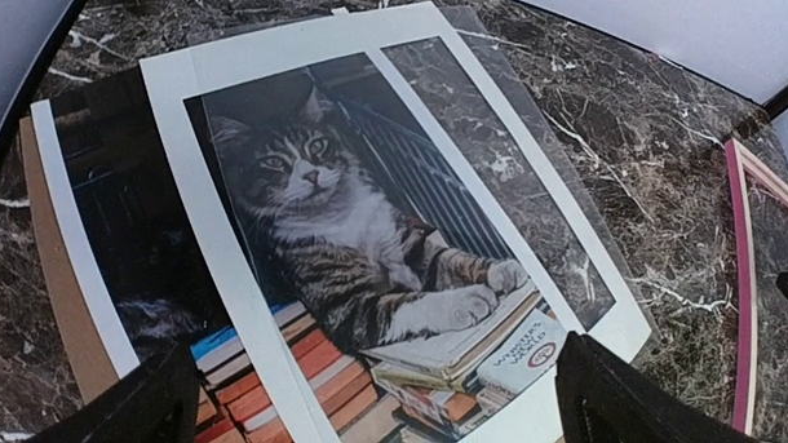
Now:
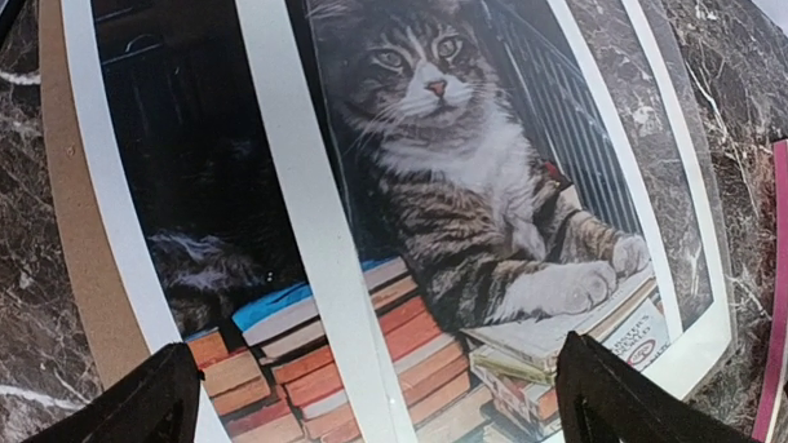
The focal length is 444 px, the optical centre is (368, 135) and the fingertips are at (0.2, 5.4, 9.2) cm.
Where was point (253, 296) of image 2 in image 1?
[195, 339]
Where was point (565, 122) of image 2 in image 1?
[422, 183]
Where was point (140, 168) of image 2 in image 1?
[106, 258]
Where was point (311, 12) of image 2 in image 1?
[214, 137]
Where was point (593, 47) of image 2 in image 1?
[445, 121]
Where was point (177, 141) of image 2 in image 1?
[131, 237]
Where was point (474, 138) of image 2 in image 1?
[345, 208]
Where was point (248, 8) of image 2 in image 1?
[169, 140]
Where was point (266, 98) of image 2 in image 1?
[188, 201]
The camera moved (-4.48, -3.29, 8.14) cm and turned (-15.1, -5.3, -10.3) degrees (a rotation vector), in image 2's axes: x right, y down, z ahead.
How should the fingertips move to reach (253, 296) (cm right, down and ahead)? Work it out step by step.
In image 1: (195, 339)
Lens distortion: too large to triangulate
Estimated depth ≈ 18.4 cm
Right of the camera ≈ -5.1 cm
Down from the camera ≈ 7.1 cm
From the fingertips = (right, down, depth) - fingertips = (-5.1, 7.1, 18.4) - (0.2, 5.4, 9.2) = (-5.3, 1.7, 9.2) cm
Would closing now pinch that exact spot? no
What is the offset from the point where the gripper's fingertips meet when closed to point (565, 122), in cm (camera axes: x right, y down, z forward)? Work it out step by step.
In image 1: (422, 183)
Lens distortion: too large to triangulate
Estimated depth ≈ 24.8 cm
Right of the camera ≈ 11.8 cm
Down from the camera ≈ -0.8 cm
From the fingertips = (right, down, depth) - fingertips = (11.8, -0.8, 24.8) - (0.2, 5.4, 9.2) = (11.6, -6.2, 15.6) cm
Would closing now pinch that exact spot? no
